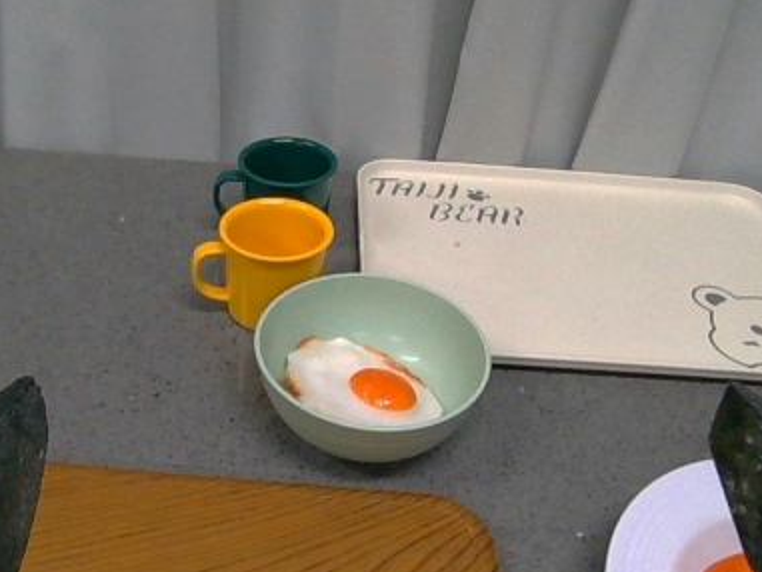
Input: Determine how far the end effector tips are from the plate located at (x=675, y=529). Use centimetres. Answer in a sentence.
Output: The straight-line distance between the gripper tips and the plate located at (x=675, y=529) is 35.1 centimetres.
